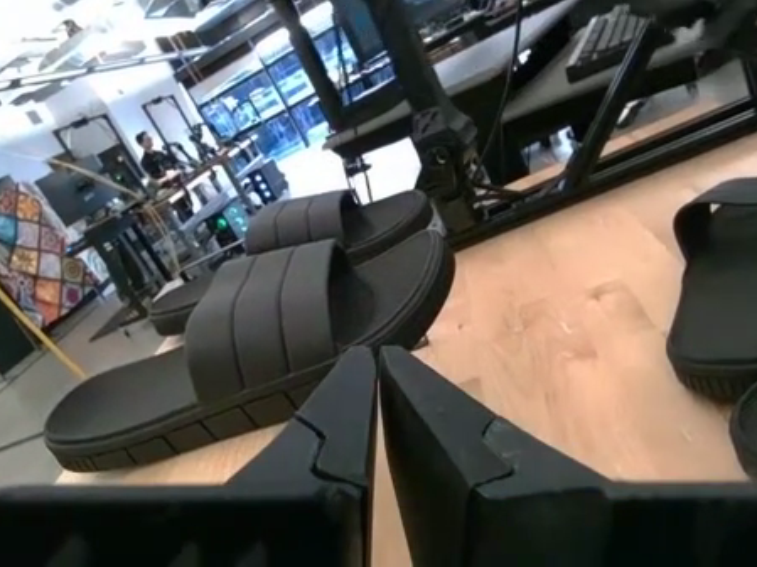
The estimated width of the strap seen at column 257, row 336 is 76 mm.
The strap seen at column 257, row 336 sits 269 mm from the camera.
